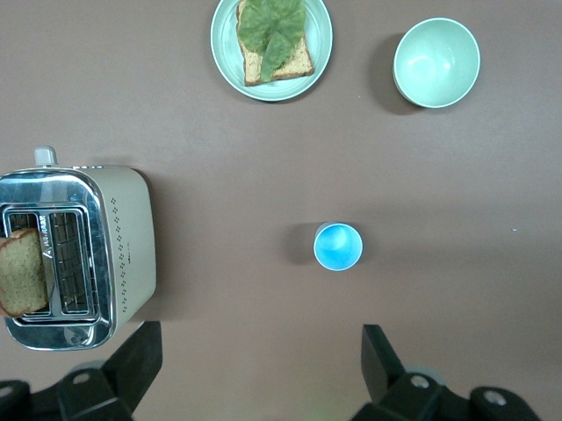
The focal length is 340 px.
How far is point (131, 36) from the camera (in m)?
0.572
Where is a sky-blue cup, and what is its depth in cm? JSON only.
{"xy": [338, 243], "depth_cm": 60.7}
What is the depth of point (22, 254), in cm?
43.0
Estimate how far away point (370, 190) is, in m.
0.612
